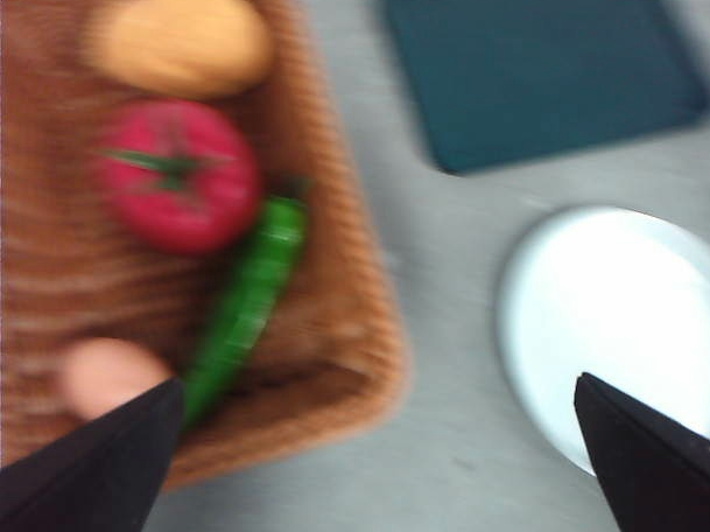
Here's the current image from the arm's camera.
1. In a NumPy image array indexed as img[row, col] with row 0 at the top, is the row index of the tomato located at (180, 176) smaller than that of the green chili pepper located at (244, 302)?
1: yes 2: no
1
2. Were the photo reflected across its vertical midline, where would the egg located at (109, 377) end up, right or left?
1: left 2: right
2
3. If the gripper sweeps from the far right of the camera view to the far left, does it pass the green chili pepper located at (244, 302) after or before passing its current position?
1: before 2: after
2
4. If this image were rotated 180 degrees, on which side of the egg located at (109, 377) would the green chili pepper located at (244, 302) be, right or left?
1: right 2: left
2
